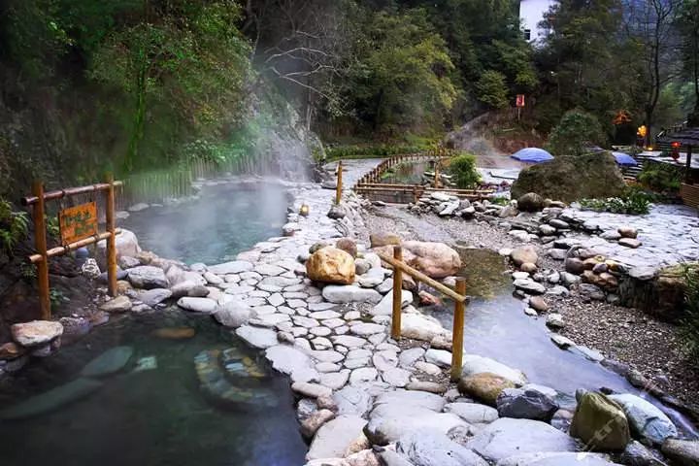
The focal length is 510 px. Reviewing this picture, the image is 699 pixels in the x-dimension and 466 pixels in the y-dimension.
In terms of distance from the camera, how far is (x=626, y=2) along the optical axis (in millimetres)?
37000

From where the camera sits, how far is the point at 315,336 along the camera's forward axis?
5637mm

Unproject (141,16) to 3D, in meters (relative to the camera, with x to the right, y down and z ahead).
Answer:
(-3.96, -4.12, 9.78)

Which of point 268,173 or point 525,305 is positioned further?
point 268,173

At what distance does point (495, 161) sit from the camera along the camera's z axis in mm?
31297

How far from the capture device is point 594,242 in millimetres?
10211

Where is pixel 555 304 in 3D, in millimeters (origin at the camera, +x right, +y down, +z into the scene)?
(3163, 1094, 7891)

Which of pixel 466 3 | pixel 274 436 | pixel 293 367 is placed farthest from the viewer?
pixel 466 3

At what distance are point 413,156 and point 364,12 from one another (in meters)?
8.30

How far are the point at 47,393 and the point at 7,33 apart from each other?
559 cm

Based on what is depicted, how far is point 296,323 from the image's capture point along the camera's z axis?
5918mm

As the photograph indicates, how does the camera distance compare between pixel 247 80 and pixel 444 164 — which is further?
pixel 444 164

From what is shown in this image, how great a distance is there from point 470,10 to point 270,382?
3772 cm

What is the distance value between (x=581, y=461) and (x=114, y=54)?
30.5 ft

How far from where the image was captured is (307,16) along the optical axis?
20.5 metres

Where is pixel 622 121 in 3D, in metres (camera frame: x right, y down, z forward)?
(18.28, -7.44, 34.44)

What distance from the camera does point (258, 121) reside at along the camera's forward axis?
16.6m

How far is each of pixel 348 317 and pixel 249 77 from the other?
37.6 ft

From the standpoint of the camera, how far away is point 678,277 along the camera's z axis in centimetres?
706

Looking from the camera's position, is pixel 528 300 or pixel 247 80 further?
pixel 247 80

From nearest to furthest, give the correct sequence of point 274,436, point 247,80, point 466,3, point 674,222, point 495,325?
point 274,436
point 495,325
point 674,222
point 247,80
point 466,3

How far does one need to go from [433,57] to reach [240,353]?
2608 cm

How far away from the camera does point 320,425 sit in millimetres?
4090
